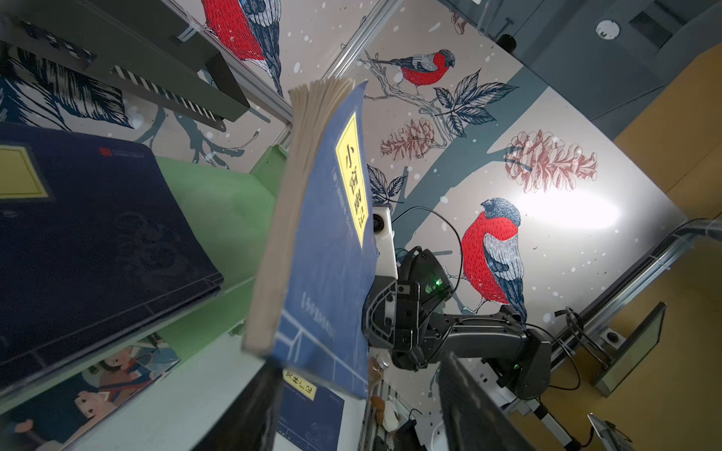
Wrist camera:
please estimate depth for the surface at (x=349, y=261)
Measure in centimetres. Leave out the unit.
14.5
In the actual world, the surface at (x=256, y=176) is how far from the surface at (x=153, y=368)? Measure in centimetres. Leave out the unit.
35.5
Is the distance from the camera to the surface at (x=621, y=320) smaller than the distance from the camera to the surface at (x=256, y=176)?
No.
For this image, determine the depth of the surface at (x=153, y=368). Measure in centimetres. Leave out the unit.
26.4
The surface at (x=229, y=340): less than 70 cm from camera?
Yes.
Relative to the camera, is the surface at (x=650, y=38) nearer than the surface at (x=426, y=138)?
No.
